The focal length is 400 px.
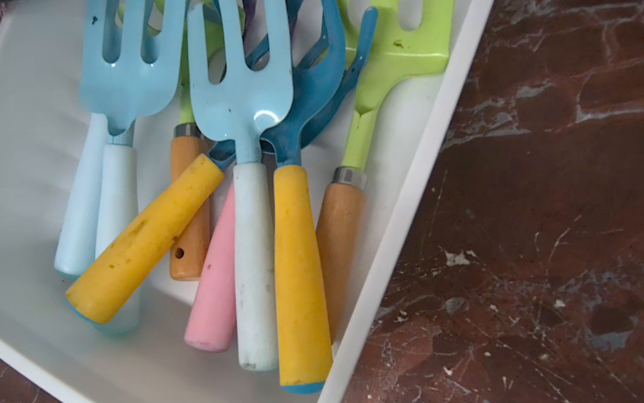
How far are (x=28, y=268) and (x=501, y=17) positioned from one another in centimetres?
31.3

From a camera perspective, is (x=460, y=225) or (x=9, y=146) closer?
(x=460, y=225)

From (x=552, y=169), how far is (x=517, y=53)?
0.06m

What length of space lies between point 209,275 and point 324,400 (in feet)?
0.34

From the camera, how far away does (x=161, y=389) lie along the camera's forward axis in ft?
0.63

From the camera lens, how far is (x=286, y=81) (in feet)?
0.70

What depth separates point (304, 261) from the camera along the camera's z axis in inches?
7.35

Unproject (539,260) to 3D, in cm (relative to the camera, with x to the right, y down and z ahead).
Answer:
(10.9, 2.8, 19.9)

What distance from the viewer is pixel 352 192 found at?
8.24 inches

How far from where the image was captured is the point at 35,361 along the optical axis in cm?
17.9

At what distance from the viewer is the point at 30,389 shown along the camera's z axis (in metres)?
0.26

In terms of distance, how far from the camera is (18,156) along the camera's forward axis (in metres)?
0.25

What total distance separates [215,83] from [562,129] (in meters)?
0.19

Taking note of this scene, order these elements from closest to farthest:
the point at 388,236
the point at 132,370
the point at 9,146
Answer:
1. the point at 388,236
2. the point at 132,370
3. the point at 9,146

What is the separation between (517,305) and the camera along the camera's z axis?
0.20 metres

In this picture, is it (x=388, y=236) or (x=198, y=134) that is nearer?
(x=388, y=236)

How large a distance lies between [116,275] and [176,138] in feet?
0.28

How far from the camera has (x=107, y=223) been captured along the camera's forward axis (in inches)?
8.99

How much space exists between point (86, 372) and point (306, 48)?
207 mm

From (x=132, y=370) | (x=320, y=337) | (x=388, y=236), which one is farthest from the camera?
(x=132, y=370)

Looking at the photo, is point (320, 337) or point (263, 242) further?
point (263, 242)

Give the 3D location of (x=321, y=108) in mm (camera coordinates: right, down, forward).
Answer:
(-1, -43, 213)

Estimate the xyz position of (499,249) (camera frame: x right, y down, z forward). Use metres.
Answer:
(0.092, 0.024, 0.205)
